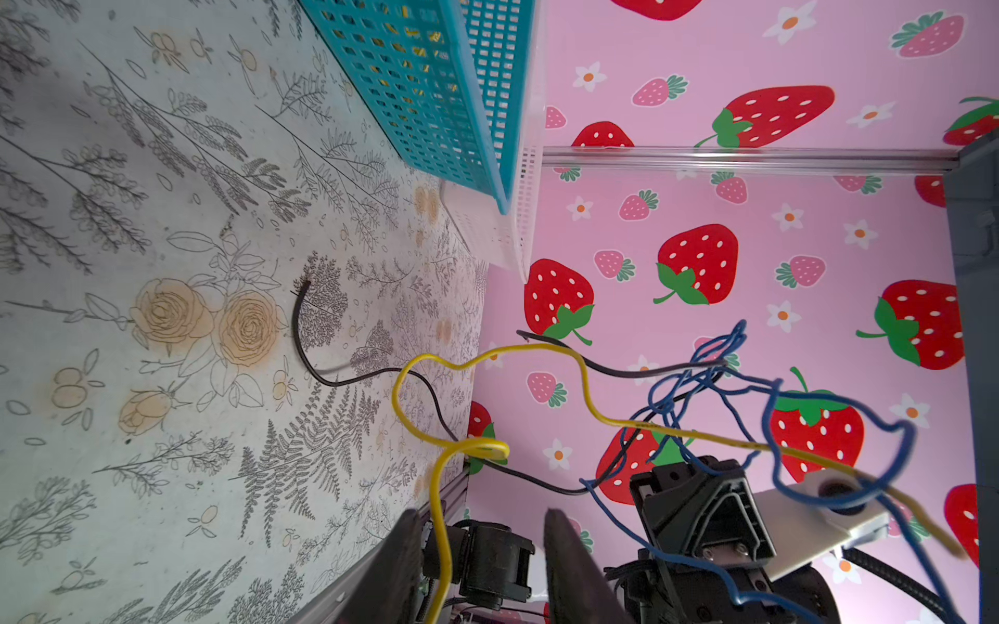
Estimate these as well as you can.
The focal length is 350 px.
Q1. How far should I advance the hand so its fingertips are level with the white basket at (473, 204)?
Options: 8.6 inches | 15.3 inches | 27.1 inches | 4.9 inches
A1. 15.3 inches

Q2. What lateral offset separates the white basket at (473, 204) from the gripper's fingertips?
A2. 0.4 inches left

Q3. Is the blue basket at (432, 59) beyond where the jaws end up after a 5 inches advance along their pointing direction?
Options: No | Yes
A3. Yes

